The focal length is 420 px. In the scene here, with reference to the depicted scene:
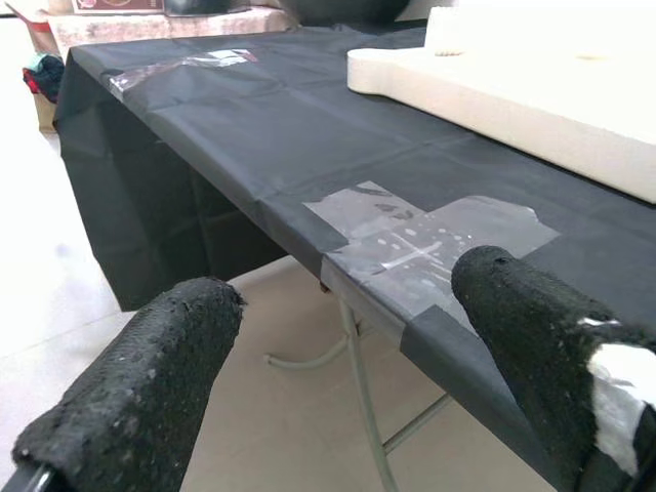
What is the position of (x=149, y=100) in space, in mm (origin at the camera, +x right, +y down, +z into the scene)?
(-176, -140, 404)

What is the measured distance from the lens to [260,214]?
0.815 ft

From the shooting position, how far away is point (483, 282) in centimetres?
9.0

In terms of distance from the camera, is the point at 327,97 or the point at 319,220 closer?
the point at 319,220

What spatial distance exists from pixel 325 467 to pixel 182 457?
80.5 cm

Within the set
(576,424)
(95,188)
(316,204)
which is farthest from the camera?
(95,188)

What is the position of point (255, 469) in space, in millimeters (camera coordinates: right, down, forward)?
(-141, 415, 776)

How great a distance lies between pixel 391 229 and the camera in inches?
8.82

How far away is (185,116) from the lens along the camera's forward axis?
0.37m

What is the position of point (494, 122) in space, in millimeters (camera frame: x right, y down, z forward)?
(133, -101, 343)

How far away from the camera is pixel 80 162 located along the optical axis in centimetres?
71.4

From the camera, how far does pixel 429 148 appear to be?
323 mm

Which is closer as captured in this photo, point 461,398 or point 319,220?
point 461,398

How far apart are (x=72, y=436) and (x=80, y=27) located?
1.09m

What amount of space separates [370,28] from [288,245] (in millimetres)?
723

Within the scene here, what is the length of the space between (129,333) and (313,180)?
0.21m

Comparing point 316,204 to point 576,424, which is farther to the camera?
point 316,204

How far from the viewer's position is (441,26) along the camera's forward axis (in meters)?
0.49

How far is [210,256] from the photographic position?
940 millimetres

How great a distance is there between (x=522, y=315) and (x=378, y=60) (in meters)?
0.40

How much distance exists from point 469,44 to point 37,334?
1.14 m

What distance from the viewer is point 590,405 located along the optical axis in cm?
6.0

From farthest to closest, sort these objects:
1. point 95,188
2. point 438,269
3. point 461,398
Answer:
point 95,188, point 438,269, point 461,398
